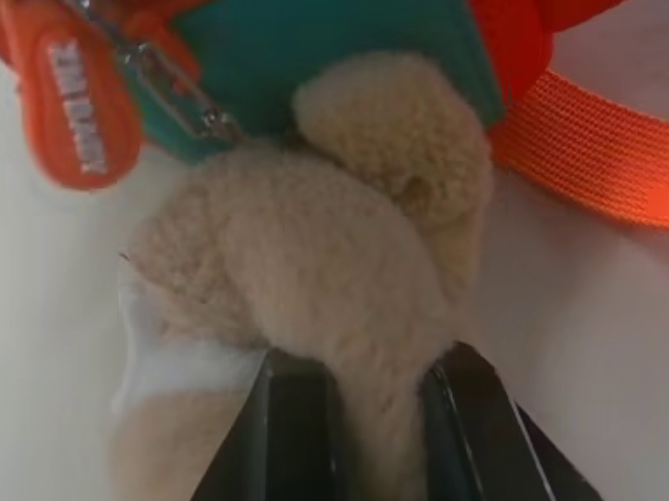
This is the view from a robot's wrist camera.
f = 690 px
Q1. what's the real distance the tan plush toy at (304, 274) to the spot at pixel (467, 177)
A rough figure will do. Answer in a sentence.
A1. The tan plush toy at (304, 274) and the spot at pixel (467, 177) sit about 1 in from each other.

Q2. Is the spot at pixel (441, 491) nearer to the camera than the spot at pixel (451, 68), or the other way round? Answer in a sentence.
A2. Of the spot at pixel (451, 68) and the spot at pixel (441, 491), the one in front from the camera's view is the spot at pixel (441, 491).

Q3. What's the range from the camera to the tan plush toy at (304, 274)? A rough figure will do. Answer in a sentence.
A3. From where the picture was taken, the tan plush toy at (304, 274) is about 3 in away.

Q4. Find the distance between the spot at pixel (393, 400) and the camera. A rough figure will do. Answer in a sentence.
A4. Along the camera's viewing axis, the spot at pixel (393, 400) is 3 in out.

